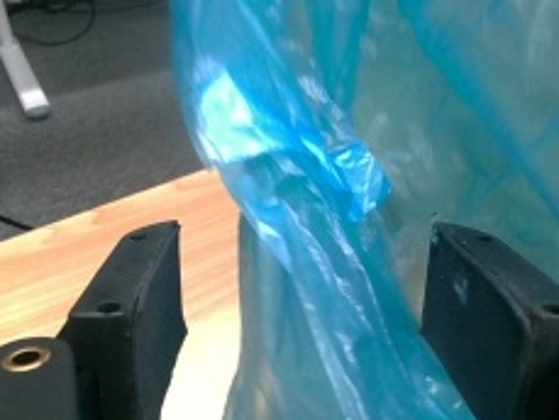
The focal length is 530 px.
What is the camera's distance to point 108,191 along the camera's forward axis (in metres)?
1.266

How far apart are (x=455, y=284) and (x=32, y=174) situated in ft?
4.431

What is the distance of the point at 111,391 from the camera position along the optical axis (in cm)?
7.1

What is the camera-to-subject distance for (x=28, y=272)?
368mm

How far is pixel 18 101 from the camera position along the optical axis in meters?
1.456

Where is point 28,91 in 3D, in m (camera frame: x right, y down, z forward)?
(-0.696, -0.326, 1.441)

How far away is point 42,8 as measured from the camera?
71.14 inches

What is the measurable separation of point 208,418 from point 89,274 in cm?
13.7

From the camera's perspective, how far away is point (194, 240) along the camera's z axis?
40.6 cm

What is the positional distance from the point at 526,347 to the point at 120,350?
54 millimetres

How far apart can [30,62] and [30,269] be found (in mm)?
1433

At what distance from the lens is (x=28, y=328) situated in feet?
1.111

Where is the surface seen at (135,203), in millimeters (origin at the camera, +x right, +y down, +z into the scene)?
(-117, -5, 423)

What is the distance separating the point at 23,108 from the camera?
1.435m

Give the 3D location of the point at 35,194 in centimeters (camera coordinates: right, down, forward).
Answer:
(-58.2, -3.7, 123.3)

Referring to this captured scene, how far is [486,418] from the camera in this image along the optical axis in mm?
81

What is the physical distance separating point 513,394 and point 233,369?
283 millimetres

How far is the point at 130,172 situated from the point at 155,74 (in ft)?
1.437
